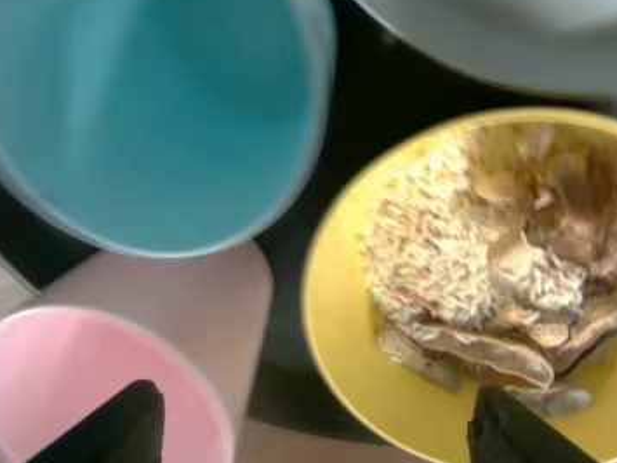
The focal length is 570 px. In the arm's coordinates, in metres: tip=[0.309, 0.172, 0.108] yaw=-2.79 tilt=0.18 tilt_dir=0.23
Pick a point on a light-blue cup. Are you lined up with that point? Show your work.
Light-blue cup: at (134, 20)
Spot straight below the gripper: (364, 203)
Error right in the image ~ -0.067 m
Error up in the image ~ 0.053 m
Image right, in the arm's axes = (cos(yaw), sin(yaw)) = (cos(-2.79), sin(-2.79)) = (-0.939, -0.344)
Image up, in the arm's axes = (-sin(yaw), cos(yaw)) = (0.344, -0.939)
Move = error right * image right + error up * image up = -0.067 * (-0.939, -0.344) + 0.053 * (0.344, -0.939) = (0.081, -0.027) m
Target = tip + move = (0.309, 0.172) + (0.081, -0.027) = (0.390, 0.145) m
Length of the move = sqrt(0.081**2 + (-0.027)**2) = 0.085 m
Lined up (within 0.02 m)? 0.085 >= 0.02, so no
